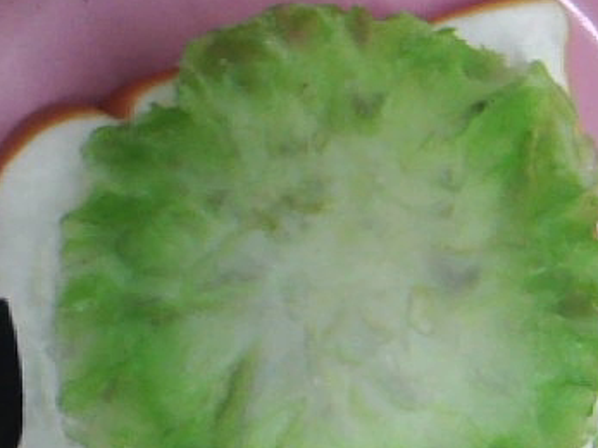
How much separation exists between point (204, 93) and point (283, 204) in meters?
0.026

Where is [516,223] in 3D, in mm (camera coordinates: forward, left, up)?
(176, -45, 0)

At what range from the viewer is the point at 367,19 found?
0.169 meters

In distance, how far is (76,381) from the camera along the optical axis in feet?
0.535

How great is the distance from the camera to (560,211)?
6.98 inches

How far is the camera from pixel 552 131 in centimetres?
17.3

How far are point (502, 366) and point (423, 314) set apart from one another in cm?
2.1

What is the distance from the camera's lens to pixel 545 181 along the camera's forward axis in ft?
0.575

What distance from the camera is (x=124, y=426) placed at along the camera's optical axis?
16.4 cm

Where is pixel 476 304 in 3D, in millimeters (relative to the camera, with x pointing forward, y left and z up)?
(178, -37, -16)

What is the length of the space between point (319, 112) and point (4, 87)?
0.063m

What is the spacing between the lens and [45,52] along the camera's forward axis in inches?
6.74

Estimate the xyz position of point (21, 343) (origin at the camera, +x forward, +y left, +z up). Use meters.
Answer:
(0.164, 0.052, -0.022)

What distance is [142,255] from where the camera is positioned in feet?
0.524

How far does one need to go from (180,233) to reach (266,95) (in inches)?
1.22

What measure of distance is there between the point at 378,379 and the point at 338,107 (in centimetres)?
5.5

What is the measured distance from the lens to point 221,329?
6.45 inches

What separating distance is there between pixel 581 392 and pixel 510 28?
0.258 ft
